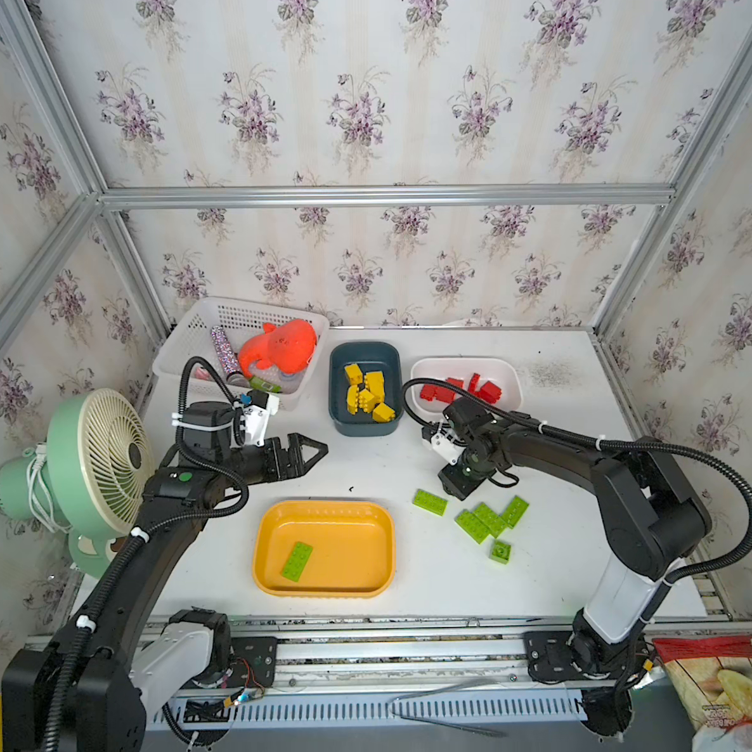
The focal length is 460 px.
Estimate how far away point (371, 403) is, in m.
1.048
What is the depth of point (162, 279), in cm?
118.0
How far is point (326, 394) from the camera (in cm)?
103.2
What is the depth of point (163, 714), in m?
0.684
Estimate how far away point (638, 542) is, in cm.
48.5
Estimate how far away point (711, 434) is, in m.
0.923
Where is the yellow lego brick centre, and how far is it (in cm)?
(373, 381), 109.3 cm
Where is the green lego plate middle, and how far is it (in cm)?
(494, 522), 88.6 cm
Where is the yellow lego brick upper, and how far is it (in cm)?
(382, 413), 103.4 cm
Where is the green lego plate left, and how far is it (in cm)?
(295, 565), 83.3 cm
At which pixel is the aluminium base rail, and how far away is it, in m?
(320, 657), 0.757 m
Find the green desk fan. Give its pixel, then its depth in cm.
(85, 482), 62.7 cm
